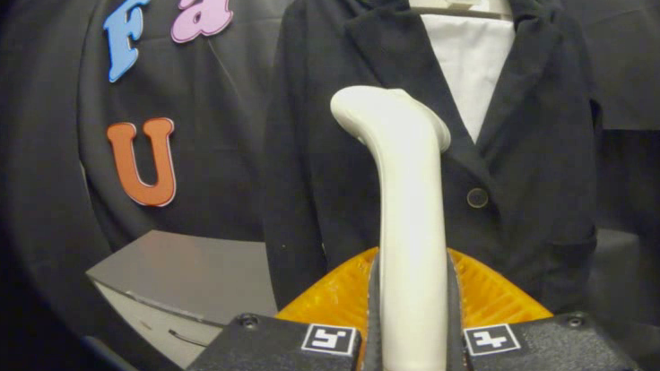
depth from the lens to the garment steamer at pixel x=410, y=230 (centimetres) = 11.6
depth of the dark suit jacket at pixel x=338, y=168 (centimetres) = 27.0
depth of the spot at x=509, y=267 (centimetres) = 26.6
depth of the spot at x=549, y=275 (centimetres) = 26.3
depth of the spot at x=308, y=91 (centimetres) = 27.0
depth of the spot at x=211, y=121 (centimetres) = 74.5
